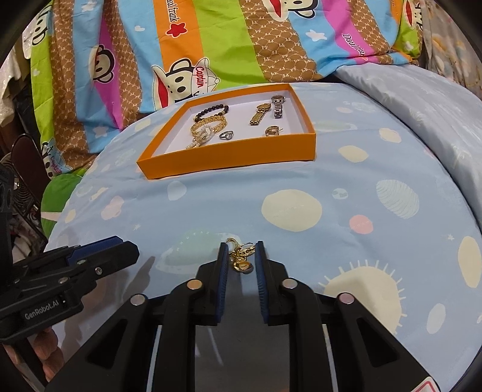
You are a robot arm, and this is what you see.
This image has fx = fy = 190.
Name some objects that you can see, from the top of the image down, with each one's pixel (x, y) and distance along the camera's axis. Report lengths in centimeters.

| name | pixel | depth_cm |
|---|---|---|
| silver watch | [277, 101] | 29.1 |
| gold bracelet | [222, 120] | 28.5 |
| silver ring | [227, 135] | 24.5 |
| orange box | [301, 146] | 16.9 |

